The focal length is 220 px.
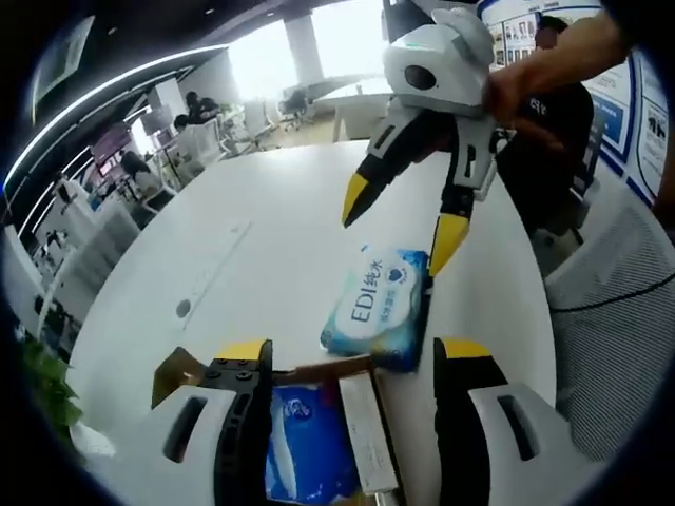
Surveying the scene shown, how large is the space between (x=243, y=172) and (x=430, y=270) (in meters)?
0.774

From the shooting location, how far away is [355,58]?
3217 mm

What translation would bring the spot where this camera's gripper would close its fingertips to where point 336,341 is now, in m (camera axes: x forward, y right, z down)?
(0.087, -0.008, 0.046)

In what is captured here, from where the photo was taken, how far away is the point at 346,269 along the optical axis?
13.23 inches

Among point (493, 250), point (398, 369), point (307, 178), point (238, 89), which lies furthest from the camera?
point (238, 89)

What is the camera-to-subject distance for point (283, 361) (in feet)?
0.806

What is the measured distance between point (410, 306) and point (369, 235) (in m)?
0.190

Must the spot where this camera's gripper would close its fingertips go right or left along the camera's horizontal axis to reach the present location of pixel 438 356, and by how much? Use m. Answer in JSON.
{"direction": "right", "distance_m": 0.045}

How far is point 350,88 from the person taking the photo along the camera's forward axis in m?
2.192

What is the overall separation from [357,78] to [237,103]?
8.566 ft

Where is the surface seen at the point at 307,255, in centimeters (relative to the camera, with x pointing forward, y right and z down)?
(36.9, -6.6, 1.7)

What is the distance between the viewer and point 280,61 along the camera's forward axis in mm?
3337

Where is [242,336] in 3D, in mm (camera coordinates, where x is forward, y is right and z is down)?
(276, -151, 132)

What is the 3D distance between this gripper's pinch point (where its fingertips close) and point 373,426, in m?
0.096

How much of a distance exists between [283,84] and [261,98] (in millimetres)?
1583

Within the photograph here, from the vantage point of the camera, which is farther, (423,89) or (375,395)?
(375,395)

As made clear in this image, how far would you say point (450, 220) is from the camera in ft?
0.461

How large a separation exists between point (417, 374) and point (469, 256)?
0.645 feet

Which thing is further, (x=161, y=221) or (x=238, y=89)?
(x=238, y=89)

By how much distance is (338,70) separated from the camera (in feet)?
11.317

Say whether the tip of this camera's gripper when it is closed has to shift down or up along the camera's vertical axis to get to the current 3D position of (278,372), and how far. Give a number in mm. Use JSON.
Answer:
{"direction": "down", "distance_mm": 60}

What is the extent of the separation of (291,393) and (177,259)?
0.460 m

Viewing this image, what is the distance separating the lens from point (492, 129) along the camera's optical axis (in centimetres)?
12.1

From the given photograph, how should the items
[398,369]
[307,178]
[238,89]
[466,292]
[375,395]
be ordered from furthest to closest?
1. [238,89]
2. [307,178]
3. [466,292]
4. [398,369]
5. [375,395]

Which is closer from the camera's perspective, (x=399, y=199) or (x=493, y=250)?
(x=493, y=250)

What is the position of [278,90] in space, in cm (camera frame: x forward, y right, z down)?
(376.9, -145.4, -330.3)

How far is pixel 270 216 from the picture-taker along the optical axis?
1.553 ft
